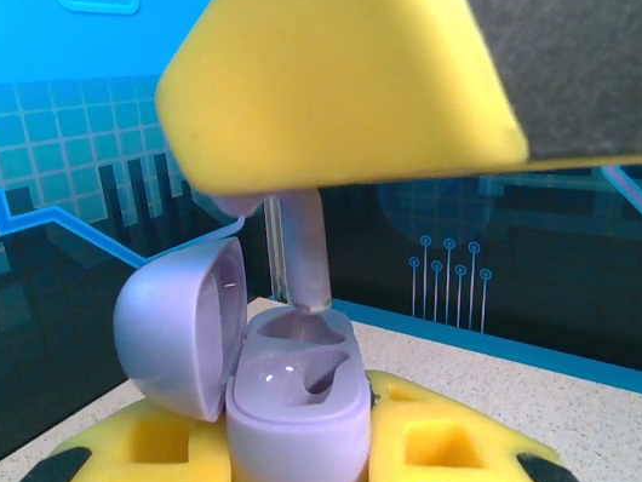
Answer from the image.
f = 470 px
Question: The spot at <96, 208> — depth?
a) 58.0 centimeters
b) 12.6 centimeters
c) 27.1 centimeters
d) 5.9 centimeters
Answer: a) 58.0 centimeters

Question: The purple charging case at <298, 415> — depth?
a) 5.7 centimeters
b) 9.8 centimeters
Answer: a) 5.7 centimeters

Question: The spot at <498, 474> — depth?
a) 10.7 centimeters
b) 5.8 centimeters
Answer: b) 5.8 centimeters

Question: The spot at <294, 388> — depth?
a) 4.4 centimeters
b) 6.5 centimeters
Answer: b) 6.5 centimeters

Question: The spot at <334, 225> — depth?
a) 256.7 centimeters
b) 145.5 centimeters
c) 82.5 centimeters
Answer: c) 82.5 centimeters

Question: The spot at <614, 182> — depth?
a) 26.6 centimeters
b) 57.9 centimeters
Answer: b) 57.9 centimeters

